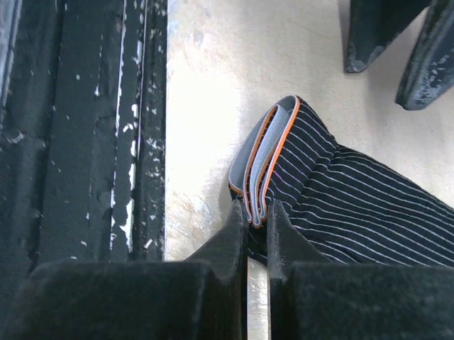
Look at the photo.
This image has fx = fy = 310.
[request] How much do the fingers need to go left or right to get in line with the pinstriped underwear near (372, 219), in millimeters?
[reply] 66 to the right
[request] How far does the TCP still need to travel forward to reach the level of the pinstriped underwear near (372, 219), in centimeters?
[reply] 1.1
